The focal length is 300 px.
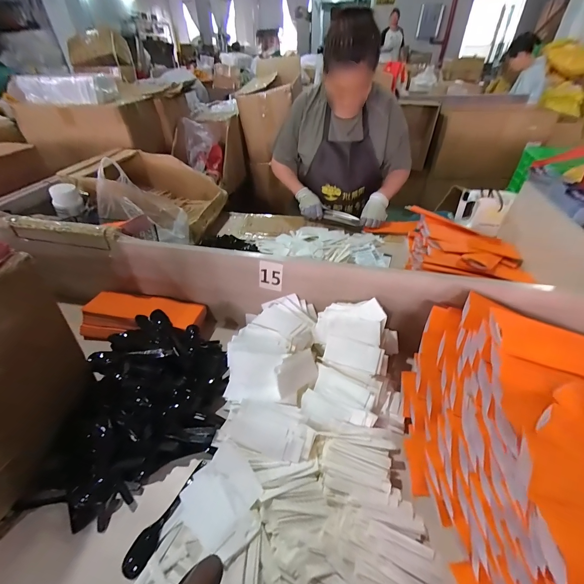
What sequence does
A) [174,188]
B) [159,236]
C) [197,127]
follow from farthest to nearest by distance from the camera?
[197,127] > [174,188] > [159,236]

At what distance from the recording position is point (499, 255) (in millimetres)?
821

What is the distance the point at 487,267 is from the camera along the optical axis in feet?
2.435

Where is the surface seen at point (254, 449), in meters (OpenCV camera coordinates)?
(-0.061, 0.255, 0.480)

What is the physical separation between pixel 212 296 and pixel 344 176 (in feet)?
2.136

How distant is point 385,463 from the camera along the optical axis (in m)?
0.450

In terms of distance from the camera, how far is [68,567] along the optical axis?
400 millimetres

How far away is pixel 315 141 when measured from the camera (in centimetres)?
108.6

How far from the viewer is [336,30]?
797mm

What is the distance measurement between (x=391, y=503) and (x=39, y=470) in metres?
0.522

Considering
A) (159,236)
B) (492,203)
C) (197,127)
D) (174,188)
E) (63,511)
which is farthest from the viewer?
(197,127)

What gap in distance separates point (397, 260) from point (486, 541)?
720 millimetres

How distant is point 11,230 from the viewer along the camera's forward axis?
703mm

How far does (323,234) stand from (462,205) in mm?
473

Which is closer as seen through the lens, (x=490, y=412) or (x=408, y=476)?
(x=490, y=412)

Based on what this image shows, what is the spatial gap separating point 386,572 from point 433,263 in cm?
61.6

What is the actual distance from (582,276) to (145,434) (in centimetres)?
88.0

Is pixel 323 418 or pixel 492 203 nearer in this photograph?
pixel 323 418

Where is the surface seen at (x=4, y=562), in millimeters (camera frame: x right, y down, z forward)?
(-398, 374, 410)

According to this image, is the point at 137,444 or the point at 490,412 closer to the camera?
the point at 490,412

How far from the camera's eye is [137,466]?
469 millimetres

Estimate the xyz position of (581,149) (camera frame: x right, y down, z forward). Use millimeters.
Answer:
(772, -380, 790)

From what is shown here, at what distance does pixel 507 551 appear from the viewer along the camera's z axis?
0.333 metres
